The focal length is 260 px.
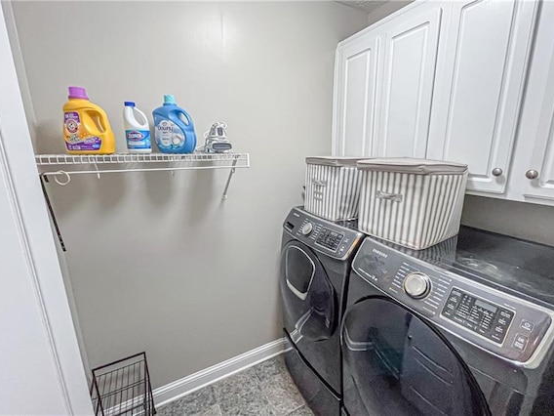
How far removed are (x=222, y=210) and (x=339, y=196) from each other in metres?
0.69

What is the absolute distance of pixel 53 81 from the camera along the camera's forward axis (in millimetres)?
1104

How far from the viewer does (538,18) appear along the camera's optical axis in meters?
0.79

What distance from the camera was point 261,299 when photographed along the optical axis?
178 centimetres

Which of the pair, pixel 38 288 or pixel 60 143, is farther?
pixel 60 143

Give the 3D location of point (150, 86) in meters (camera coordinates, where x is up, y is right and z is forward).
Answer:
(0.58, -0.59, 1.26)

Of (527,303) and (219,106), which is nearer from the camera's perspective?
(527,303)

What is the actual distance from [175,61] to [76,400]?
56.3 inches

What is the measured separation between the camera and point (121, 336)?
1.42 metres

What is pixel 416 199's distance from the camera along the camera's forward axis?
2.95ft

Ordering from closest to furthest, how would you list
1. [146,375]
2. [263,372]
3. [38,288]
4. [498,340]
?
1. [498,340]
2. [38,288]
3. [146,375]
4. [263,372]

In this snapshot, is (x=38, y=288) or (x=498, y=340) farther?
(x=38, y=288)

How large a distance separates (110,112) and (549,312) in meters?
1.66

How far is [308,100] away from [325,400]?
1.71 m

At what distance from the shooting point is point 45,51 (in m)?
1.08

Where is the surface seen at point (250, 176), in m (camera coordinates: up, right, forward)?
(0.19, -0.16, 1.56)

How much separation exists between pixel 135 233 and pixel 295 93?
3.96 feet

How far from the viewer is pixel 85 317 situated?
1.32 metres

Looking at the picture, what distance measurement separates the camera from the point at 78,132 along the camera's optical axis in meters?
1.00

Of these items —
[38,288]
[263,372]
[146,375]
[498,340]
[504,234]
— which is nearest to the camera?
[498,340]

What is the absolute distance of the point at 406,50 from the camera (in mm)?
1204

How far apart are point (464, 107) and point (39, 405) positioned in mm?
1697

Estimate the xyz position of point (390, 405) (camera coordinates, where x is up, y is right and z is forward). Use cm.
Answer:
(-70, 40, 89)
